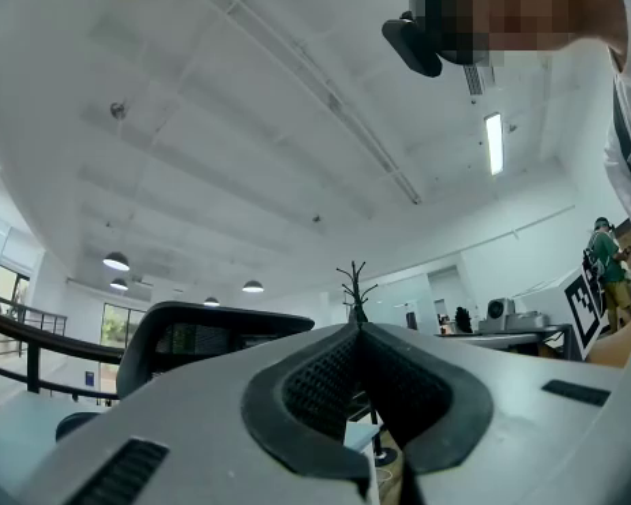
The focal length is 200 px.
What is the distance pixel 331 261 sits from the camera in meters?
5.54

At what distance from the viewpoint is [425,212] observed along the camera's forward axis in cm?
428.1

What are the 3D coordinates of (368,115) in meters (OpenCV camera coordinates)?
(0.690, -1.930, 2.440)

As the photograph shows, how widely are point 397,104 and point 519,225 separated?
3458mm

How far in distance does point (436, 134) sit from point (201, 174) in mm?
4306

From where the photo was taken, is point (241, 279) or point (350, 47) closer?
point (350, 47)

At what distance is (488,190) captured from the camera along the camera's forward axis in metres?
3.37

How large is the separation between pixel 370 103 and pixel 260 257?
16.959ft

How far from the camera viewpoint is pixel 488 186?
338.0 cm

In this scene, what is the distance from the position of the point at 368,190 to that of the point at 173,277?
267.32 inches

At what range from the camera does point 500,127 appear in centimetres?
170.6

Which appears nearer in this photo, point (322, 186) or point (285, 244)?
point (322, 186)

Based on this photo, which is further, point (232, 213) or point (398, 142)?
point (232, 213)

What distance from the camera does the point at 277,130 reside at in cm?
281.5

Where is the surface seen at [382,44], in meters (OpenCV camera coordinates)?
(0.640, -2.328, 1.537)

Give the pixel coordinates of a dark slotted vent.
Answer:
(113, 496)

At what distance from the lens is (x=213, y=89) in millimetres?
2145

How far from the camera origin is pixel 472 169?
333.1 centimetres
